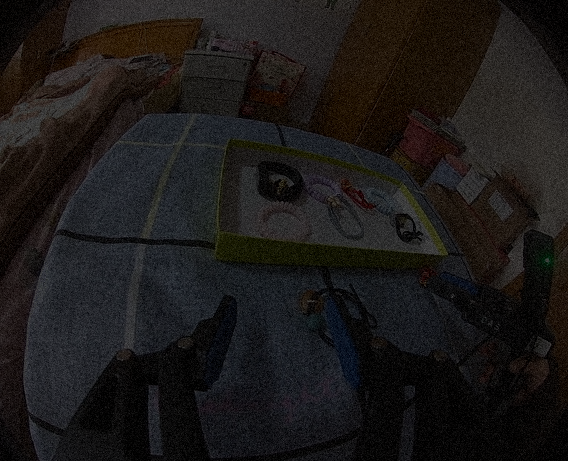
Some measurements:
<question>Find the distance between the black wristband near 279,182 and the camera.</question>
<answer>22.1 centimeters</answer>
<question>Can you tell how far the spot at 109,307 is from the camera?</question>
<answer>10.9 centimeters</answer>
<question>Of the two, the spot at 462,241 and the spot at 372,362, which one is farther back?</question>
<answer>the spot at 462,241</answer>
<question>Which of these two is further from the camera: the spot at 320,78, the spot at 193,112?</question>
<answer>the spot at 320,78</answer>
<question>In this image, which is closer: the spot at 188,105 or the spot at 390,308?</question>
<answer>the spot at 390,308</answer>
